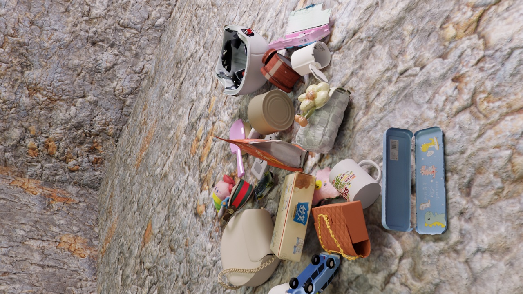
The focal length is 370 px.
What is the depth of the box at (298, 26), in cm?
116.9
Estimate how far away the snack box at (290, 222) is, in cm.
94.9
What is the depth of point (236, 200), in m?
1.166
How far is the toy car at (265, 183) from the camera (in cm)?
115.8
